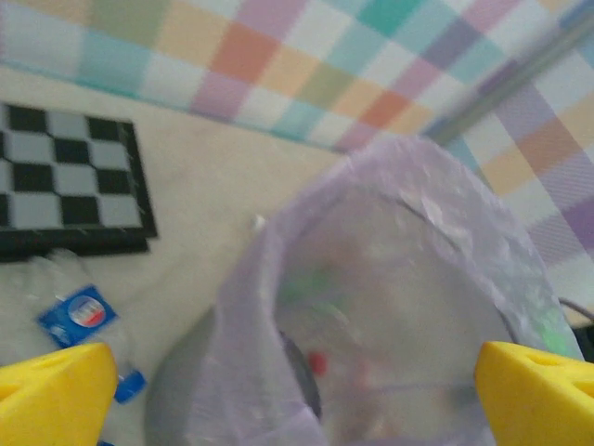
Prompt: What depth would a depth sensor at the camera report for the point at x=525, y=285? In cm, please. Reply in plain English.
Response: Roughly 28.6 centimeters.

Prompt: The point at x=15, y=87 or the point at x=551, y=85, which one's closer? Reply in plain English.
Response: Going with the point at x=15, y=87.

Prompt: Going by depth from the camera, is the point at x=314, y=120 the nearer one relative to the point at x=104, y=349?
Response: no

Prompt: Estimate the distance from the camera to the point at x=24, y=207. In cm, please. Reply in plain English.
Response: The camera is 36.2 centimeters from the point at x=24, y=207.

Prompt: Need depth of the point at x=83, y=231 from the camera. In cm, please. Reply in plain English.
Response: About 38.4 centimeters.

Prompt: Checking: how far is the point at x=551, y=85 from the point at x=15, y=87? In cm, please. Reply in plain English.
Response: Just about 94.6 centimeters.

